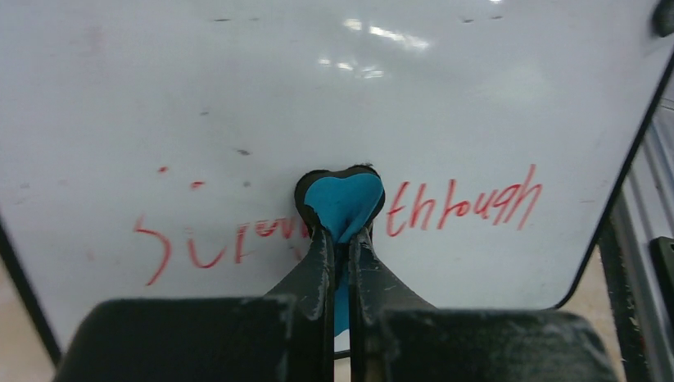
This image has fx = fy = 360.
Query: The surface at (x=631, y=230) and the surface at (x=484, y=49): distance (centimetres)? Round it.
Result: ~30 centimetres
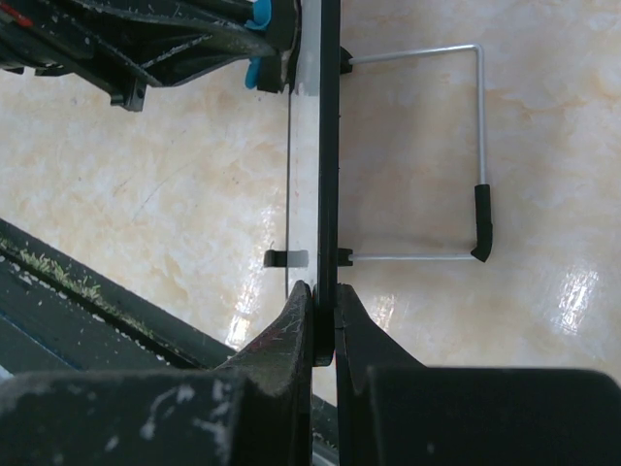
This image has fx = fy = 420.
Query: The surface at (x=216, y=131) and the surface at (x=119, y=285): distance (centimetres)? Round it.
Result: ~20 centimetres
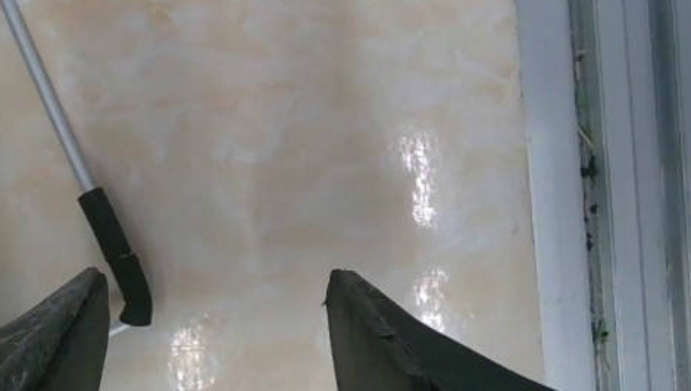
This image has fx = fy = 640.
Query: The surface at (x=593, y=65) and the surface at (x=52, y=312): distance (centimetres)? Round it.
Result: ~20 centimetres
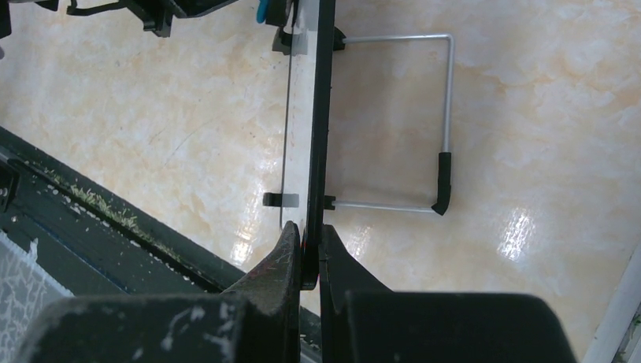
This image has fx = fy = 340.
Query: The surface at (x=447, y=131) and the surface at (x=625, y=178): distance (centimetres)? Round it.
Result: ~13 centimetres
